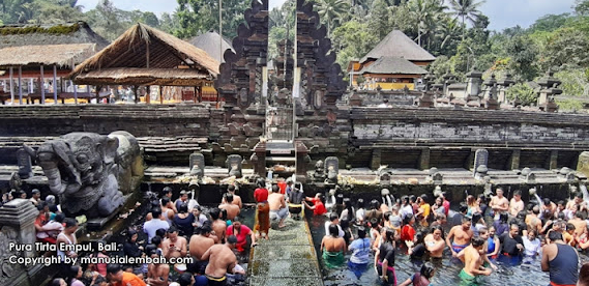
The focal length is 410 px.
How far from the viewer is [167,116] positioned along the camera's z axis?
14396mm

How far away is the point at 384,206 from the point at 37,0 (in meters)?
86.0

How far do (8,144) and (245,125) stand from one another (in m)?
7.76

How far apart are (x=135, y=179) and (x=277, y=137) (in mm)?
6907

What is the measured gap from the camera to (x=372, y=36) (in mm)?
47175

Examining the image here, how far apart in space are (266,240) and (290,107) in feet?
37.4

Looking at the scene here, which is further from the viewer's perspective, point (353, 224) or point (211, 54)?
point (211, 54)

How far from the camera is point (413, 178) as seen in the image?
1274 centimetres

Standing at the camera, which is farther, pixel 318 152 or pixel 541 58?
pixel 541 58

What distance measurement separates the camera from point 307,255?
7735 millimetres

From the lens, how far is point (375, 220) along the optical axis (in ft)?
28.5

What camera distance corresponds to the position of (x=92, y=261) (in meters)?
6.79

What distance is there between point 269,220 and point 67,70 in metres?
16.7

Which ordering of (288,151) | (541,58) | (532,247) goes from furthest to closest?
1. (541,58)
2. (288,151)
3. (532,247)

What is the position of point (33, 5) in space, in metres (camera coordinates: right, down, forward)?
(-44.43, -23.35, 69.90)

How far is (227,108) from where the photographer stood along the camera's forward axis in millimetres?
14382

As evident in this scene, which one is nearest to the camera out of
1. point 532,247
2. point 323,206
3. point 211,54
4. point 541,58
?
point 532,247

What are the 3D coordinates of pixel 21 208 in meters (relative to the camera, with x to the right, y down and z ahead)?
(-4.37, 1.05, 6.53)

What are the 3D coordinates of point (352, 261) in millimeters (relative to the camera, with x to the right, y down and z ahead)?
(1136, 2326, 8085)

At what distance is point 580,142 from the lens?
1615 centimetres

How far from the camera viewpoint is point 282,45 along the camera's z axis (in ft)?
74.8

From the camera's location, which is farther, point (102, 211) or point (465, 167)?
point (465, 167)

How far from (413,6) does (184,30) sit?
27595mm
